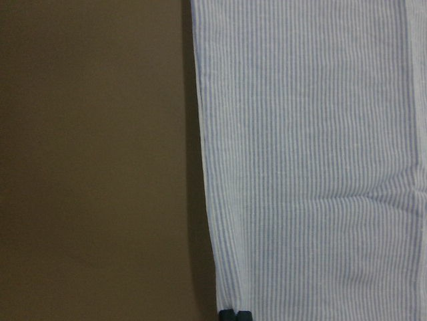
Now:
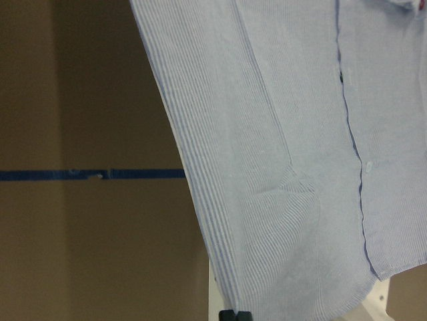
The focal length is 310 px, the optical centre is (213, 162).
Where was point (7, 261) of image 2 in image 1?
out of view
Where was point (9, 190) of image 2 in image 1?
out of view
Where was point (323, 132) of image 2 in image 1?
out of view
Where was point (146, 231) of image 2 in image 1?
out of view
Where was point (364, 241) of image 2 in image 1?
out of view
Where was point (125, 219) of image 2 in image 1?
out of view
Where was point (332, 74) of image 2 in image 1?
out of view
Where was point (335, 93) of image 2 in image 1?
out of view
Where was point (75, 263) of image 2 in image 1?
out of view
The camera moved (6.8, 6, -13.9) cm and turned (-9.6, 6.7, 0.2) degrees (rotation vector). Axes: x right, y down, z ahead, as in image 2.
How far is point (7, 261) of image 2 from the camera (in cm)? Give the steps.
Same point in image 1: out of view, so can't triangulate
Estimated depth ≈ 28.3 cm
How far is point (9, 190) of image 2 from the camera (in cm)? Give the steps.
Same point in image 1: out of view, so can't triangulate
Estimated depth ≈ 27.5 cm
